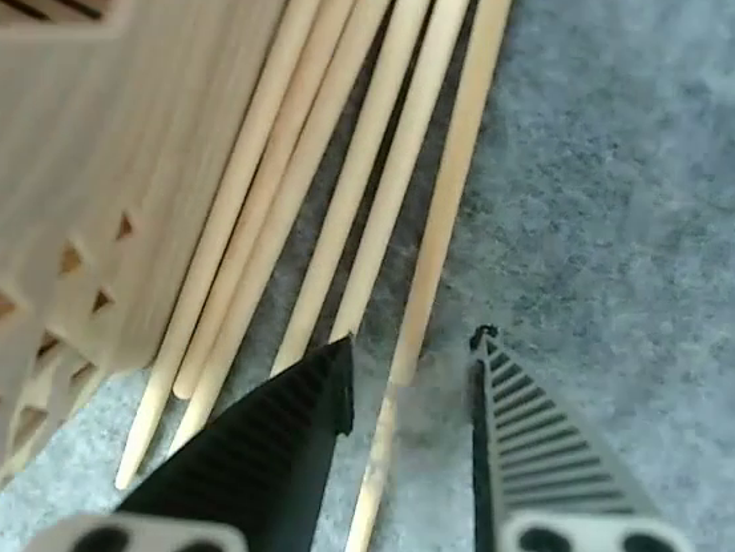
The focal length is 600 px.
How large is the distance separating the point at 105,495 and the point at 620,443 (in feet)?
0.468

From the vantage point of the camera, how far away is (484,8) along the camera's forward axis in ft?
0.370

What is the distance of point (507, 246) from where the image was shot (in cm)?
13.1

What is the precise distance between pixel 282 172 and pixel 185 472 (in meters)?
0.067

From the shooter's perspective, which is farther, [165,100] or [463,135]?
[463,135]

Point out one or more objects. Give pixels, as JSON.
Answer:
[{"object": "basket wall", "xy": [72, 165]}]

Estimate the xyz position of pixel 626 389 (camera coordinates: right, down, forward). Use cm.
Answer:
(6.0, 2.6, 13.9)

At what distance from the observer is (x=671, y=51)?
112 mm

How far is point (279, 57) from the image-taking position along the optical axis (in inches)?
4.83

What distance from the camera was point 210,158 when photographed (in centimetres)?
12.1

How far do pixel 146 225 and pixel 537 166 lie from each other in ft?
0.255

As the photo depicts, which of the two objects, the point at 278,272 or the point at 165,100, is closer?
the point at 165,100

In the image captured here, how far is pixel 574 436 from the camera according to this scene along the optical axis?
0.315ft

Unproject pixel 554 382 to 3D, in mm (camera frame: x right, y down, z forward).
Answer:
(44, 25, 141)

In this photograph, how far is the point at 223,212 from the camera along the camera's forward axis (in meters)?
0.136

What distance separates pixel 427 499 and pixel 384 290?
6.0 cm

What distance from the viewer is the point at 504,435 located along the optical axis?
0.097 metres

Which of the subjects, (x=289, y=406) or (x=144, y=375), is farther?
(x=144, y=375)
